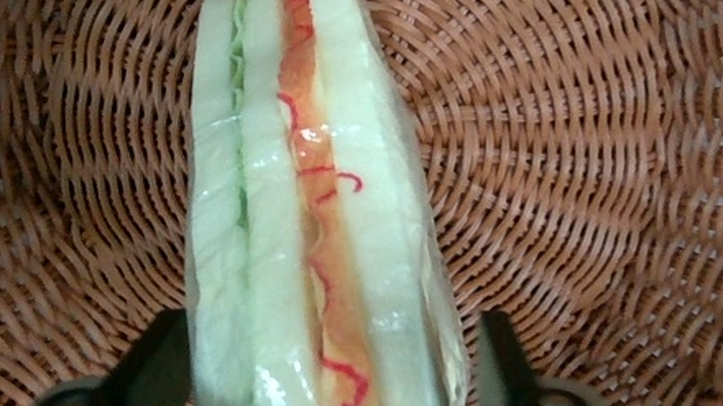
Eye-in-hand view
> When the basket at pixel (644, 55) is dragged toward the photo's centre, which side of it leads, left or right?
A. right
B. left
B
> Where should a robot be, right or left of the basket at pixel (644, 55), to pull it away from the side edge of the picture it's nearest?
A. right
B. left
B
